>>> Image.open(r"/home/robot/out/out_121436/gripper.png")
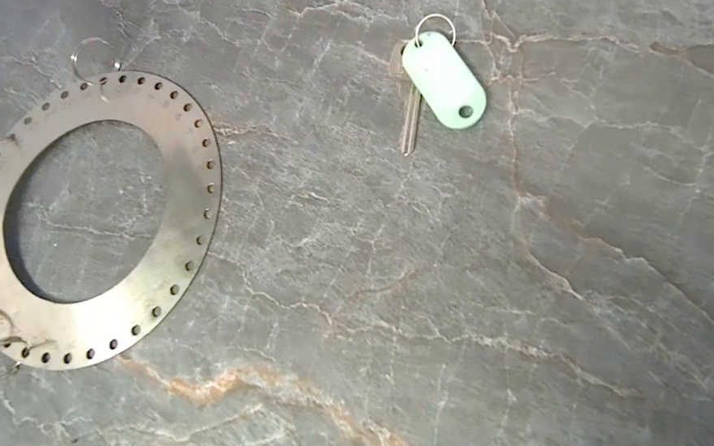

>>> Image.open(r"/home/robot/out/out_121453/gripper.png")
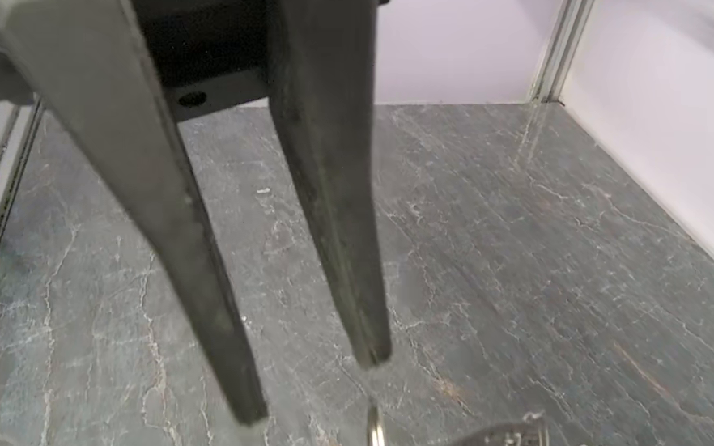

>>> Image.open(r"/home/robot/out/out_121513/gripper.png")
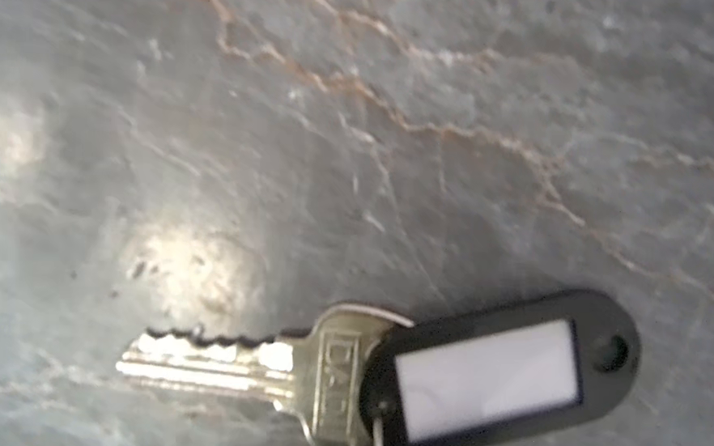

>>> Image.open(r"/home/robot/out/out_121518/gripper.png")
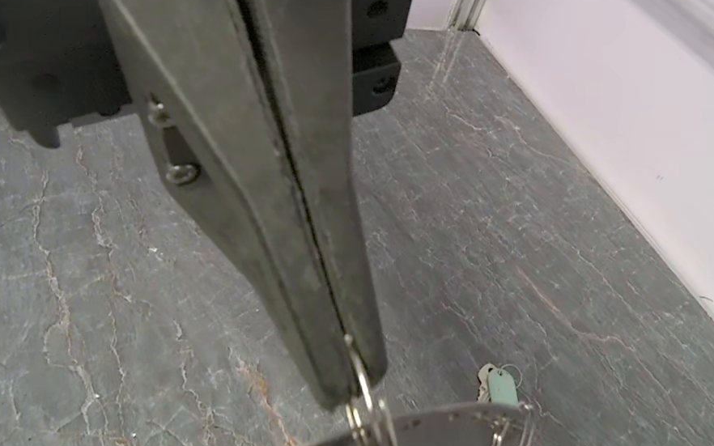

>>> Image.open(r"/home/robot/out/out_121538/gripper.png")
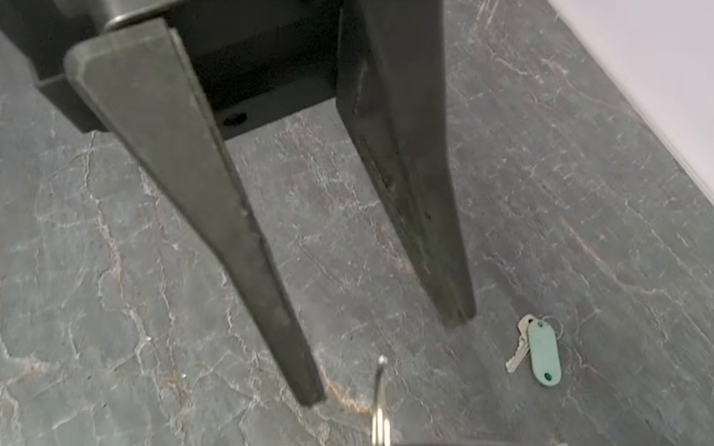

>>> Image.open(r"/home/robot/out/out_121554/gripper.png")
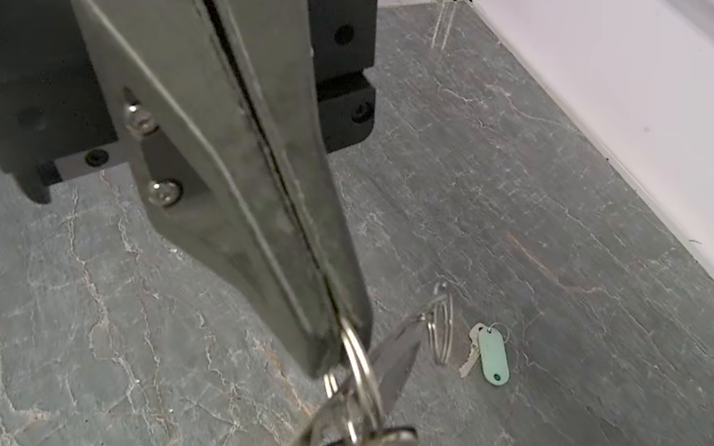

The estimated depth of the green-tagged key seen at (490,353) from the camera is 47cm.
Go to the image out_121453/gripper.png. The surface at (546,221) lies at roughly 61cm from the camera.
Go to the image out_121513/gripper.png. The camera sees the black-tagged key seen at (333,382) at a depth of 10cm.
